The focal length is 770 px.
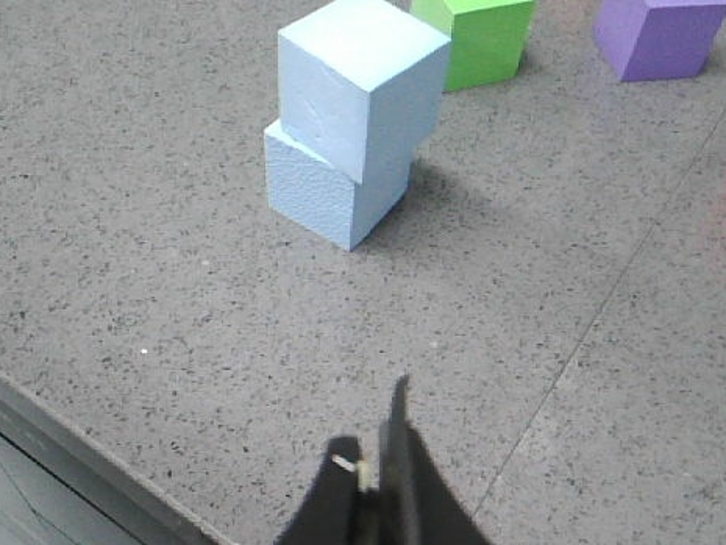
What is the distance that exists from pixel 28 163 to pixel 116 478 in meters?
0.21

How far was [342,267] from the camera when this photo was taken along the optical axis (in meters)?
0.43

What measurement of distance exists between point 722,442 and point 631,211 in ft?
0.51

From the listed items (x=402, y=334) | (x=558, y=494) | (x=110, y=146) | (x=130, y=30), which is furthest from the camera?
(x=130, y=30)

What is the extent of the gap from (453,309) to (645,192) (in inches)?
6.37

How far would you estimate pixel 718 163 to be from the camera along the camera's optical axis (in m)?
0.51

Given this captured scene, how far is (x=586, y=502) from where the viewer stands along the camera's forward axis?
0.35m

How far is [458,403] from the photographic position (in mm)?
381

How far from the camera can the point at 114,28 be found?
0.55 m

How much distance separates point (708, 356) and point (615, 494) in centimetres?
10.3

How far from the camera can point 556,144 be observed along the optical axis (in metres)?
0.51

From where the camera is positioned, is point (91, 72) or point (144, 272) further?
point (91, 72)

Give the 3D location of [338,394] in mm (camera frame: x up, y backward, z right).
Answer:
(-60, -379, -12)

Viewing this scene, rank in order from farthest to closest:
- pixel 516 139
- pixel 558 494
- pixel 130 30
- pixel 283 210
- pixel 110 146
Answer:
pixel 130 30 > pixel 516 139 > pixel 110 146 > pixel 283 210 > pixel 558 494

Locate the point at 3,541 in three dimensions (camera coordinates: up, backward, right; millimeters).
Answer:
(-384, -1104, -514)

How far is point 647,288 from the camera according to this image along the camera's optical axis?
1.433 feet

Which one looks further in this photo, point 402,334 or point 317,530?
point 402,334

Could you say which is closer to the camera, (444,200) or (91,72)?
(444,200)

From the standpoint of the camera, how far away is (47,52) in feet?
1.75

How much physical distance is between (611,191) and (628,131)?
0.06 meters

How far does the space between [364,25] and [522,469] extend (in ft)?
0.74

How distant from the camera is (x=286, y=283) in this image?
421 millimetres

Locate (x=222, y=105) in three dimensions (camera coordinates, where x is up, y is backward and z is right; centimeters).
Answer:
(11.0, -51.1, -9.3)
